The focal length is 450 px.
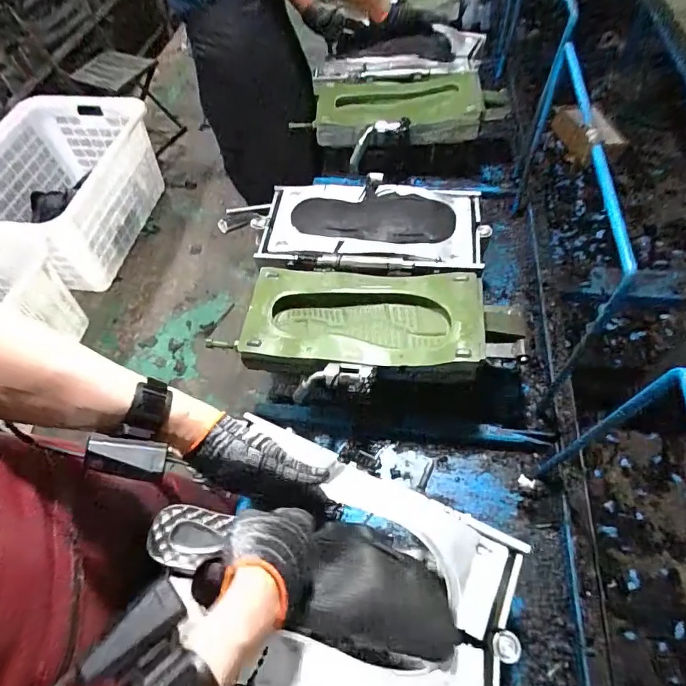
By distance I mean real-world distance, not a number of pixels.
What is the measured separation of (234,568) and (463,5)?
158.9 cm

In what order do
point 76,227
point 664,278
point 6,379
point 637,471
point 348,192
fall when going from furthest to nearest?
1. point 76,227
2. point 637,471
3. point 664,278
4. point 348,192
5. point 6,379

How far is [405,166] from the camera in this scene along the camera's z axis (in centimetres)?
115.9

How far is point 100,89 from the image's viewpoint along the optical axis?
2186mm

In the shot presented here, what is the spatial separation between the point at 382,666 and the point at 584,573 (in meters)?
0.375

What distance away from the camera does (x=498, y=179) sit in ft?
3.616

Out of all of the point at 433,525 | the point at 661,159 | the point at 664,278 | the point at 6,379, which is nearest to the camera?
the point at 6,379

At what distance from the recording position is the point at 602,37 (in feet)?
6.995

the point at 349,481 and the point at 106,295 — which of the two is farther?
the point at 106,295

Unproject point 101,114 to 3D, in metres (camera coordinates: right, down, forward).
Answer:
(-1.148, -1.084, 2.147)

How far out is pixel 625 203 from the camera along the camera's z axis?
2141 mm

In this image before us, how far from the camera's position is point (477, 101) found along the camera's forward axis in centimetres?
102.9

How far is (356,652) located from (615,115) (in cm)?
258.7

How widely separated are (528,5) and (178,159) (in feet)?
6.306

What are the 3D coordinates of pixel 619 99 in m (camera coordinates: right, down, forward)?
(1.365, -1.204, 2.234)

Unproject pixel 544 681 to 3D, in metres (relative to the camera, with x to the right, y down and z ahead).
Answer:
(0.264, 0.444, 0.593)

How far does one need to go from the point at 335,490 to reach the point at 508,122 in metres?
0.903

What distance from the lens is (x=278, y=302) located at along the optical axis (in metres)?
0.785

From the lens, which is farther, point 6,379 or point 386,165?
point 386,165

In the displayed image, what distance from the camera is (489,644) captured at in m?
0.494

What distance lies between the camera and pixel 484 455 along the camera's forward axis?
74.7 cm

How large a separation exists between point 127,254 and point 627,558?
2.302 m

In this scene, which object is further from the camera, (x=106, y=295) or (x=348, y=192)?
(x=106, y=295)
